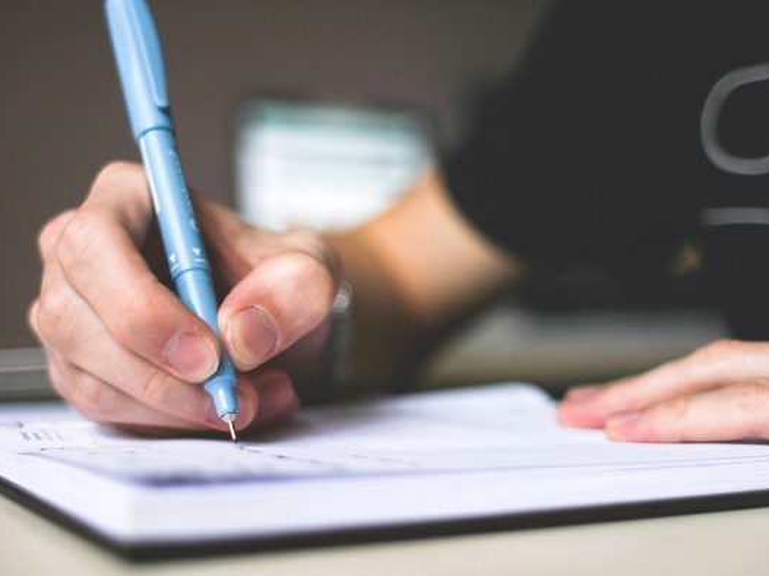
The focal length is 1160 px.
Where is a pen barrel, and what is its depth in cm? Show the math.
Pixel: (186, 249)
Edge pixels: (154, 129), (230, 412)
Size in pixels = √((230 - 154)² + (412 - 129)²) = 293 px
Physical size ≈ 8.2 cm
Depth = focal length × physical size / size in pixels = 1160 × 8.2 / 293 = 32.5 cm
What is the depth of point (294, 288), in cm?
32.5
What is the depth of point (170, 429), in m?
0.334
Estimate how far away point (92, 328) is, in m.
0.319
